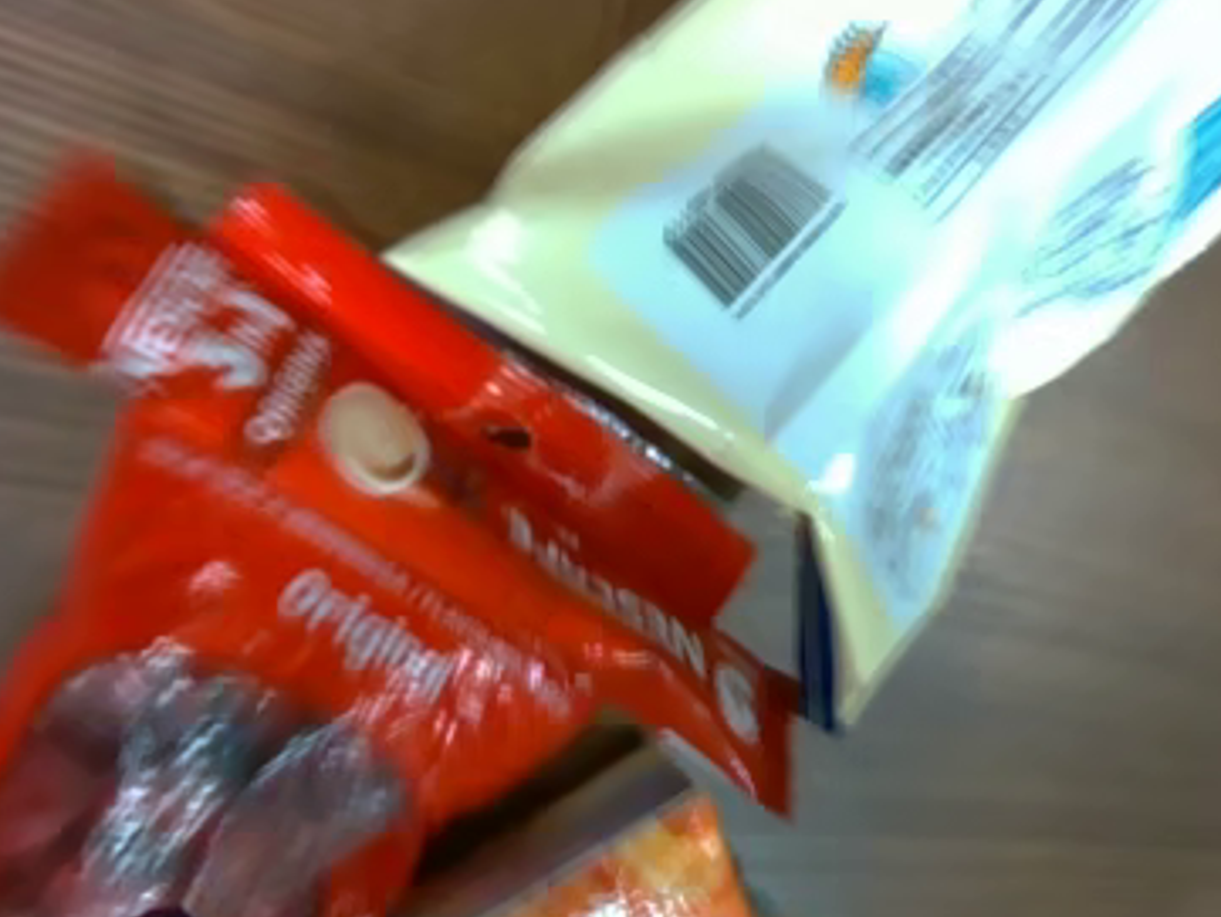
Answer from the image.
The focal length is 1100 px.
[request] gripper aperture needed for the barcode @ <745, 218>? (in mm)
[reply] Roughly 15 millimeters
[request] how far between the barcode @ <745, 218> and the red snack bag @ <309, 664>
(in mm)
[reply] Roughly 97 millimeters
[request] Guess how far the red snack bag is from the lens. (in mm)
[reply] Roughly 167 millimeters
